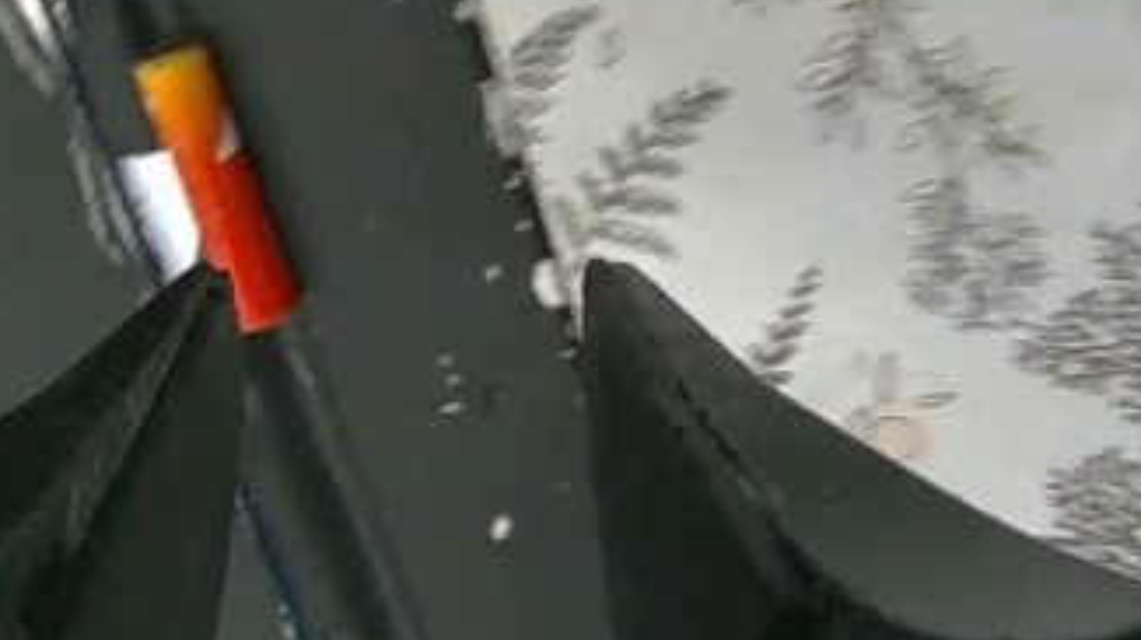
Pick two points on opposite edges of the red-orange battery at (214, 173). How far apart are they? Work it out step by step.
Real span ≈ 4.4 cm
Opposite edges: (167, 49), (273, 326)
Apparent span = sqrt((273 - 167)^2 + (326 - 49)^2) = 297 px
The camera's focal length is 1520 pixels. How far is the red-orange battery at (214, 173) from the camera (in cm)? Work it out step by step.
Depth = focal length * real span / apparent span = 1520 * 4.4 / 297 = 22.5 cm
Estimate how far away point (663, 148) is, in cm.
20.4
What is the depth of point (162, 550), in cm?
10.1
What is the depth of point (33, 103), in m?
0.225
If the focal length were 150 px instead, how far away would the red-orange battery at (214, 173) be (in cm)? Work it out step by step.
Depth = focal length * real span / apparent span = 150 * 4.4 / 297 = 2.2 cm
